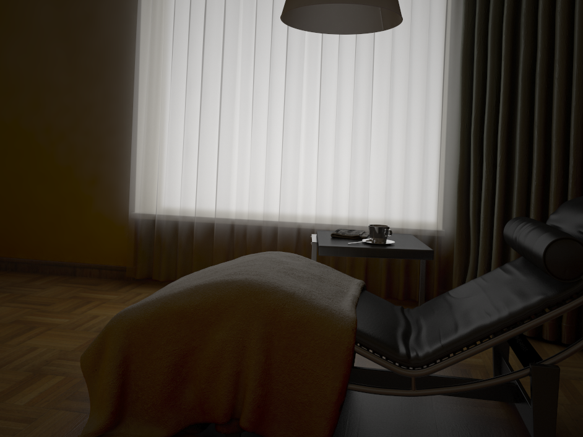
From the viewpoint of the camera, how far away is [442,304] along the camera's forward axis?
204cm

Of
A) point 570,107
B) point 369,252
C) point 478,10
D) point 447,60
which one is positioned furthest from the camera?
point 447,60

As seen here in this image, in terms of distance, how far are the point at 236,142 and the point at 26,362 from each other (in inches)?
71.4

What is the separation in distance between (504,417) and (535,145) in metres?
1.43

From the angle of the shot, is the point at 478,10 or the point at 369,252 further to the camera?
the point at 478,10

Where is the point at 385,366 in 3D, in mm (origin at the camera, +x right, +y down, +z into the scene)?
(279, 436, 1662)

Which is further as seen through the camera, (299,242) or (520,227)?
(299,242)

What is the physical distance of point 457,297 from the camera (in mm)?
2022

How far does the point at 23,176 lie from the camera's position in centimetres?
396

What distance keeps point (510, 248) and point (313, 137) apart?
1336mm

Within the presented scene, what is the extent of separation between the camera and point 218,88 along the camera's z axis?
3.56m

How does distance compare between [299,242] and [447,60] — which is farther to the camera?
[299,242]

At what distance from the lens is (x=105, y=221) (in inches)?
153

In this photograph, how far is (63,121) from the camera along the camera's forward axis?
152 inches

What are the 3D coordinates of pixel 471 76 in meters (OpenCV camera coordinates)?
(1.06, -0.83, 3.15)

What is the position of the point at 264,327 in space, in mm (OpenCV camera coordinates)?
(-81, 326, 1689)

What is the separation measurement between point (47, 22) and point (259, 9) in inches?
62.3

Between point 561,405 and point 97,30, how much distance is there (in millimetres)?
3515

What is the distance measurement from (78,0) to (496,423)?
11.9 feet

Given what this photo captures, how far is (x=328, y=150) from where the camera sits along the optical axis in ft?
11.4

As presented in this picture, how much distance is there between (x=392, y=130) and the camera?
3353mm

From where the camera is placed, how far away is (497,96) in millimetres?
2994

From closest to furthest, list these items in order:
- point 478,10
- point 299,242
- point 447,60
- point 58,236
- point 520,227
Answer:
1. point 520,227
2. point 478,10
3. point 447,60
4. point 299,242
5. point 58,236
